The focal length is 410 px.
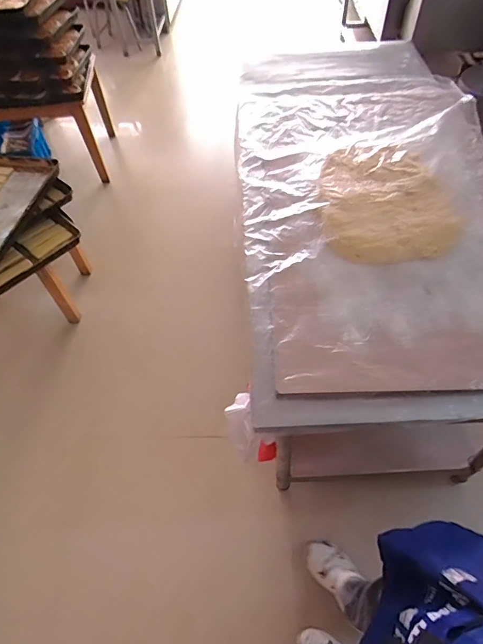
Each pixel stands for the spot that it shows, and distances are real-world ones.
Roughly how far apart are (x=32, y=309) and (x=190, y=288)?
2.592ft

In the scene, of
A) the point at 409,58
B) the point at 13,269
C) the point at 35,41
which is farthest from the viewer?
the point at 35,41

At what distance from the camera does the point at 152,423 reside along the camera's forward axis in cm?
182.9

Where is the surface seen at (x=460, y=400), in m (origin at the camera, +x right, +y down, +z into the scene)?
(0.460, 0.165, 0.848)

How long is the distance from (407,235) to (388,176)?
23.7cm

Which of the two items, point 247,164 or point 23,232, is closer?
point 247,164

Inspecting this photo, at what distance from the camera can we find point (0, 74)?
205.6cm

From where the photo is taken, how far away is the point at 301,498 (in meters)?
1.559

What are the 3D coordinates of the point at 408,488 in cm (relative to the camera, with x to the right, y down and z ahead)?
(63.3, 63.4, 154.0)

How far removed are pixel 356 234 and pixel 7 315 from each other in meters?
1.733

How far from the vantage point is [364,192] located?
3.795 feet

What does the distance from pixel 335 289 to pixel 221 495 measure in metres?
1.030

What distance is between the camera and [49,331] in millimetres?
2028

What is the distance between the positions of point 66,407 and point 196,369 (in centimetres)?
64.0

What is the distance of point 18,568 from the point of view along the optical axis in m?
1.521

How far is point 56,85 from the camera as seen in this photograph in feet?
7.176

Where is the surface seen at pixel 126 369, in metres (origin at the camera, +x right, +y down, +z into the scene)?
(-0.573, 0.236, 2.037)

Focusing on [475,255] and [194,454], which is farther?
[194,454]

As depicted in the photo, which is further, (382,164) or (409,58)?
(409,58)

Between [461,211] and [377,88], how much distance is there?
0.766m

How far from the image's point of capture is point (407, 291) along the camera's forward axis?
1.008 metres

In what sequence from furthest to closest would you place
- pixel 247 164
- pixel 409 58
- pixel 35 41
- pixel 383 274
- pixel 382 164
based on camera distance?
pixel 35 41 > pixel 409 58 > pixel 247 164 > pixel 382 164 > pixel 383 274

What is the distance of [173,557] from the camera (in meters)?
1.577
